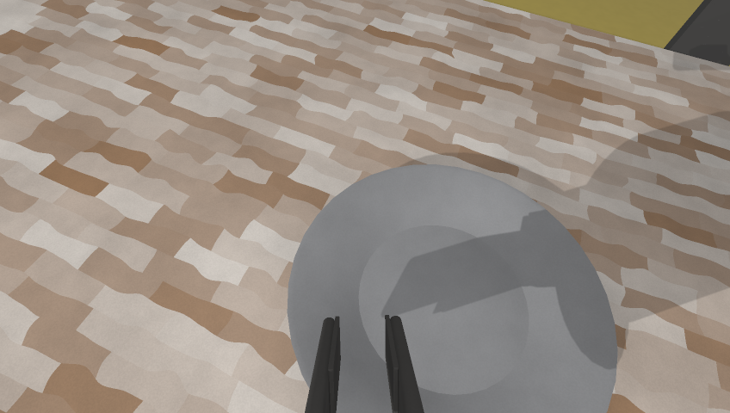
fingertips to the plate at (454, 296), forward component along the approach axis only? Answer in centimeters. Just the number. 4.0
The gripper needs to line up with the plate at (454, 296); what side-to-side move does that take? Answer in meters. right by 0.052
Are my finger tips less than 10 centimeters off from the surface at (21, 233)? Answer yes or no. no
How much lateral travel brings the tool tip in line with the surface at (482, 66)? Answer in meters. right by 0.112
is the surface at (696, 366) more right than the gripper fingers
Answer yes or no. yes
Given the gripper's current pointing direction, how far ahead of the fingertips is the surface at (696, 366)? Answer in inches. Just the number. 0.9
